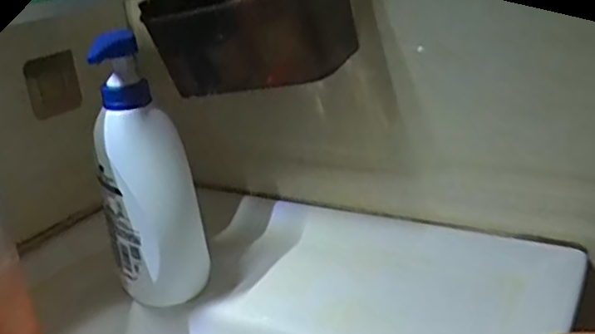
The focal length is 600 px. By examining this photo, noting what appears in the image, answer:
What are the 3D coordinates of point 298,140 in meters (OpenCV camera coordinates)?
(0.001, -0.025, 0.580)

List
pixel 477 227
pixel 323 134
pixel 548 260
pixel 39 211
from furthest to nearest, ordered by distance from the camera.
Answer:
1. pixel 39 211
2. pixel 323 134
3. pixel 477 227
4. pixel 548 260

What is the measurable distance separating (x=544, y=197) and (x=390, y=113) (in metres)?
0.141

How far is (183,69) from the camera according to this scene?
1.699ft

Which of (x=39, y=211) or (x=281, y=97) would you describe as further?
(x=39, y=211)

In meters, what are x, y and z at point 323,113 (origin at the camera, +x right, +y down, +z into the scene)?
(0.024, -0.049, 0.558)

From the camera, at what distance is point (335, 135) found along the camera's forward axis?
0.556 metres

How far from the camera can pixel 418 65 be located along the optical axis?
0.530 meters

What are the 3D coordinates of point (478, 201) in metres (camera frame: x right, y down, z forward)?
(0.149, 0.028, 0.499)

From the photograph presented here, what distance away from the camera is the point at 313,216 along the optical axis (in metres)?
0.579

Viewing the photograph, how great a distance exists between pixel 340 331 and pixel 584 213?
20.4 centimetres

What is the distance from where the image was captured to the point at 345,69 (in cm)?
53.7

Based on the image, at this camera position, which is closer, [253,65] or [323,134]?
[253,65]

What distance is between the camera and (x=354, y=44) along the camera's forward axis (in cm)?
50.9

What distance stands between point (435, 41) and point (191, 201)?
23.3 cm

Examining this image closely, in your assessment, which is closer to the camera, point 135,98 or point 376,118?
point 135,98

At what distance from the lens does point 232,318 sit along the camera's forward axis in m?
0.482

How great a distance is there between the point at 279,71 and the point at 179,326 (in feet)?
0.748

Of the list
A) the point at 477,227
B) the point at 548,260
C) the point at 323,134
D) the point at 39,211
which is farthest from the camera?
the point at 39,211

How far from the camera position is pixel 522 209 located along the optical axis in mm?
487

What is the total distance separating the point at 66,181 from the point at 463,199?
0.412 metres

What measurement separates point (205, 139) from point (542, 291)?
1.165 feet

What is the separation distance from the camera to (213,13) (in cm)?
48.1
